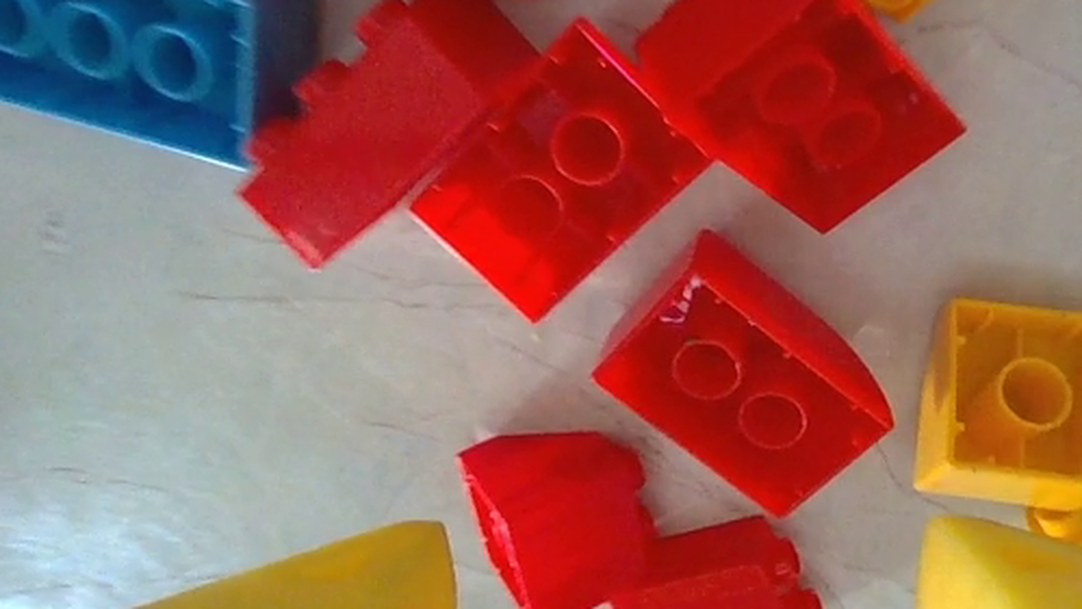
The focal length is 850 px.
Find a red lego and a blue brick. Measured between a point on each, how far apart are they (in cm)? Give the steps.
Red lego: at (725, 360), depth ≈ 15.6 cm
Blue brick: at (155, 44), depth ≈ 14.7 cm
Difference in the image plane ≈ 11.5 cm
Depth difference = 15.6 - 14.7 = 0.9 cm
Straight-line distance = √(difference in the image plane² + depth difference²) = √(11.5² + 0.9²) = 11.5 cm
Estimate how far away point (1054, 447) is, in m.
0.15
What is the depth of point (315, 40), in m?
0.17
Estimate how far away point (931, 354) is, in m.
0.17
